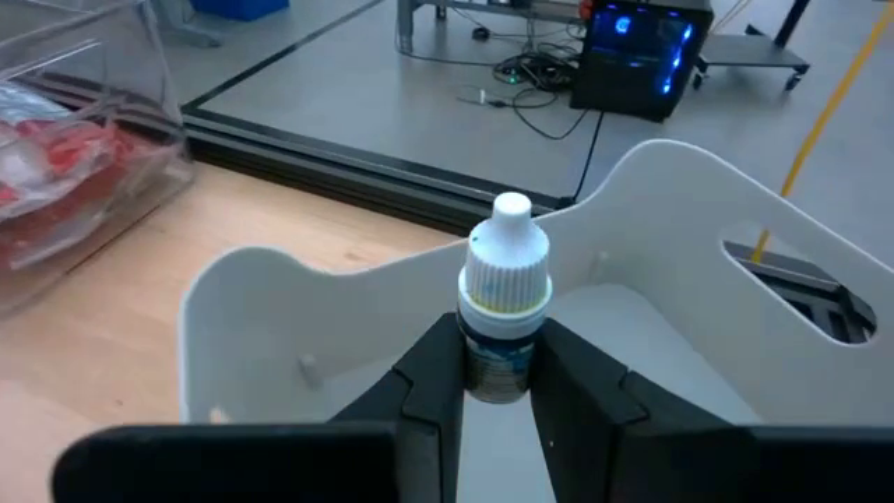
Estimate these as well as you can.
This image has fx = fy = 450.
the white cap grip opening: 15 millimeters.
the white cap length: 27 millimeters.
